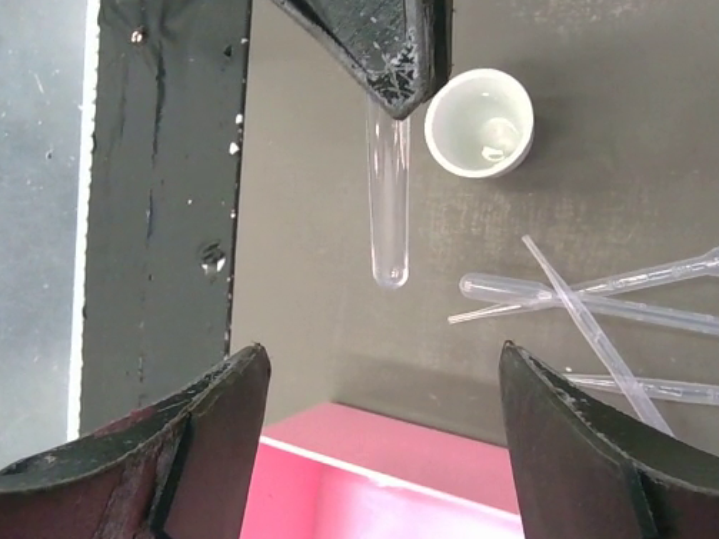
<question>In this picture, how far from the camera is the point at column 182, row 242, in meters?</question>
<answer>Looks like 0.347 meters.</answer>
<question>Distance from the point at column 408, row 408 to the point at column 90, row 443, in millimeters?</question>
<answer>Around 214 millimeters, point to point.</answer>
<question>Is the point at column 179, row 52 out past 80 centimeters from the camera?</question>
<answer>no</answer>
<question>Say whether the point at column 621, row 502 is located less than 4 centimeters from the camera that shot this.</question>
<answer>no</answer>
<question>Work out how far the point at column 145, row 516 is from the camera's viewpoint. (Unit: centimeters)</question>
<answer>The point at column 145, row 516 sits about 7.6 centimeters away.</answer>
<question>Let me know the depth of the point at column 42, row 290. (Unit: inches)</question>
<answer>Close to 15.7 inches.</answer>
